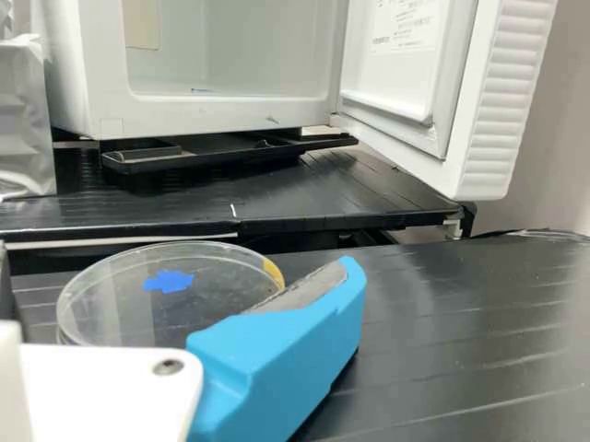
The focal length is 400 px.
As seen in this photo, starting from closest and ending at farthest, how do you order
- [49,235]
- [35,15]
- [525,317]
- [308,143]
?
1. [525,317]
2. [49,235]
3. [35,15]
4. [308,143]

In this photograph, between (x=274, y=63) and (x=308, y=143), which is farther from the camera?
(x=274, y=63)

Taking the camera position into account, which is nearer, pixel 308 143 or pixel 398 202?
pixel 398 202

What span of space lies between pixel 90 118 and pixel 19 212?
9.0cm

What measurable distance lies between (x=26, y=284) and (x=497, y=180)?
0.854 ft

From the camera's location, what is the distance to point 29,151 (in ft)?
1.011

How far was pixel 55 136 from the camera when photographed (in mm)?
423

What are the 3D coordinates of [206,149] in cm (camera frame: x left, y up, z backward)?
(9.3, 7.2, -40.4)

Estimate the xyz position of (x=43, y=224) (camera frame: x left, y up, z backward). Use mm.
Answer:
(171, -2, -273)

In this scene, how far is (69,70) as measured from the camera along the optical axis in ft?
1.067

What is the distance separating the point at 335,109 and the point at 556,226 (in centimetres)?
30.5

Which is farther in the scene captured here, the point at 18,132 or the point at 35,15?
the point at 35,15

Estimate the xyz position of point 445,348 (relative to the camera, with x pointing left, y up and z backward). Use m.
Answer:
(-0.058, -0.051, -0.160)

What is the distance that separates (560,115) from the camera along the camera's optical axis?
320mm

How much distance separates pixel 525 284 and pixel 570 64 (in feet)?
0.667

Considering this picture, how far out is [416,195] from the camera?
1.204ft

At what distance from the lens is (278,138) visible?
1.643 ft

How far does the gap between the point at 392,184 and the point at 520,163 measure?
0.365 ft

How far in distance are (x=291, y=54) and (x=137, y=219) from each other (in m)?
0.360

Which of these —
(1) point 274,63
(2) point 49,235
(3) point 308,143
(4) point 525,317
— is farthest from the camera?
(1) point 274,63

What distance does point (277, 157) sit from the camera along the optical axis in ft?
1.428

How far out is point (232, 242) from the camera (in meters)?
0.297

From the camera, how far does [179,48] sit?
637 millimetres
